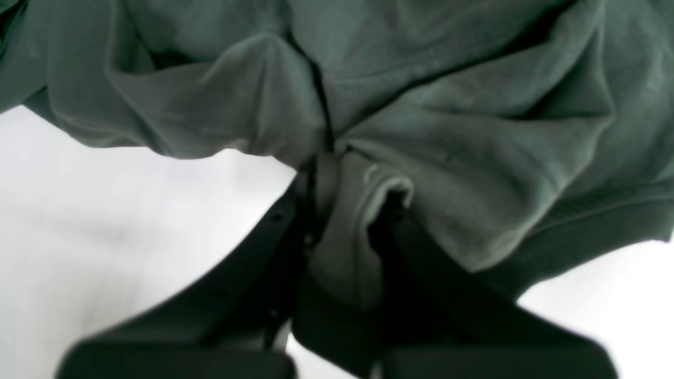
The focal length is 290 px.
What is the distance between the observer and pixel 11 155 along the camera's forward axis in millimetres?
174

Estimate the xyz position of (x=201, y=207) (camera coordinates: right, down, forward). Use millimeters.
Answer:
(-83, 10, 175)

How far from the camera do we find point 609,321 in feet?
0.564

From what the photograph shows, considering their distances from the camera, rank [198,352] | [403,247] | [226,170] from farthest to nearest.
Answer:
1. [226,170]
2. [403,247]
3. [198,352]

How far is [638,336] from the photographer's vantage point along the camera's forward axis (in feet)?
0.562

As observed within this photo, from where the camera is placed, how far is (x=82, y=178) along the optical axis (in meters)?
0.175

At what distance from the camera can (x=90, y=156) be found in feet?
0.569

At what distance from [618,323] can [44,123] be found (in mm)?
368

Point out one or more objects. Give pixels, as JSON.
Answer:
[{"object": "T-shirt", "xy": [447, 105]}]

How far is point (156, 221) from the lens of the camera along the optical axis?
0.177 meters

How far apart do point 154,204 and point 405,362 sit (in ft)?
0.603

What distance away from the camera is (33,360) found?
19.2 cm

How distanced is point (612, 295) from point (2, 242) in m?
0.381

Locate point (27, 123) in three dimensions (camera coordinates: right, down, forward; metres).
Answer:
(-0.188, -0.040, 0.172)

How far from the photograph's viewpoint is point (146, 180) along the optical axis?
0.572 feet

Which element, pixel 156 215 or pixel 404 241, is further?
pixel 156 215

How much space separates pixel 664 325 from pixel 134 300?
1.081ft

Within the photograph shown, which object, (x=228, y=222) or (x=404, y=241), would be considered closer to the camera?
(x=404, y=241)
